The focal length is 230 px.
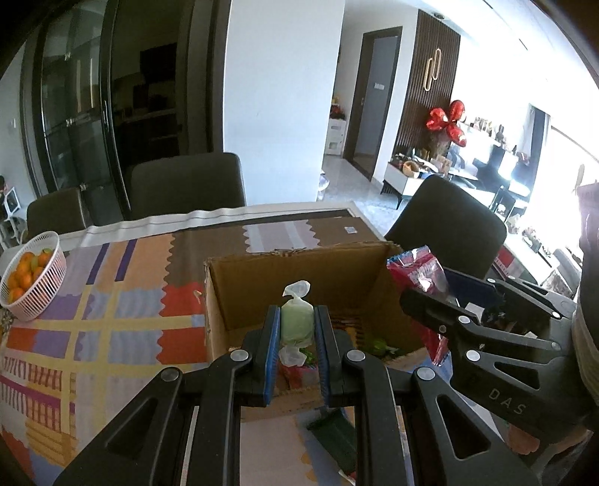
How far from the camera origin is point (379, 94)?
2527 millimetres

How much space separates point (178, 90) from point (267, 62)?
606 mm

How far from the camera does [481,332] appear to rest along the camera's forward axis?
78 mm

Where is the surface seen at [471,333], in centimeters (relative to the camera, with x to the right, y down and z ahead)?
(8.2, 3.7, 8.0)

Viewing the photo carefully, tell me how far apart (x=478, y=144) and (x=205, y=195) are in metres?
3.551

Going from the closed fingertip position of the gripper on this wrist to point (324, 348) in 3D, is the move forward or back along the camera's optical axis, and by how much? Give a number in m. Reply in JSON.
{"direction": "back", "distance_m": 0.039}

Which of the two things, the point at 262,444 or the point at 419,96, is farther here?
the point at 419,96

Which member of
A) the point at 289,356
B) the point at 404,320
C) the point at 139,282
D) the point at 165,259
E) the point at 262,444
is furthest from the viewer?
the point at 165,259

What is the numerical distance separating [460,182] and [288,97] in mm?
2631

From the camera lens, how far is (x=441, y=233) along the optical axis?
65.2cm

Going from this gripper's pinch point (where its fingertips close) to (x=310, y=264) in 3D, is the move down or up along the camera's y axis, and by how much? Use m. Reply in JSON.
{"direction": "up", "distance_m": 0.023}

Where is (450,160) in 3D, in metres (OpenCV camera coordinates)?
(1.758, -1.068, 2.036)

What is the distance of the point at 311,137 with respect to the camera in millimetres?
1223

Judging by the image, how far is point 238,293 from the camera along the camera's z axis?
0.268m

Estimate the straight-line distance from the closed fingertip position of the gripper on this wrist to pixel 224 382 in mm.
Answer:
68

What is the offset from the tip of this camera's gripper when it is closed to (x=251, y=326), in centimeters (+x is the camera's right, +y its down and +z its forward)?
(-6.6, 7.1, 19.2)

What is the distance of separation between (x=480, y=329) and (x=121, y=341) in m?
0.432

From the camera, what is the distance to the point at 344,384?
72 mm

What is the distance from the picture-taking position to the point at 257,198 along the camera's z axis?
140.1 centimetres

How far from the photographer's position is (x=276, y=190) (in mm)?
1409

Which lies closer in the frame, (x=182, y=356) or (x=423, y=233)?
(x=182, y=356)

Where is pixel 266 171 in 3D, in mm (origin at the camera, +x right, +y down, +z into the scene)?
(-180, -496, 1298)

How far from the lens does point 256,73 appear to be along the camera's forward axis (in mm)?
889

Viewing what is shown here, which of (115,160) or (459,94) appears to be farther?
(459,94)

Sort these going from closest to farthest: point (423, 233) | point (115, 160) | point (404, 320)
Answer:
point (404, 320)
point (423, 233)
point (115, 160)

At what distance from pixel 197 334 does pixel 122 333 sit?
14.0 cm

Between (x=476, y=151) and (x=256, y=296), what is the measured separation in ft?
12.439
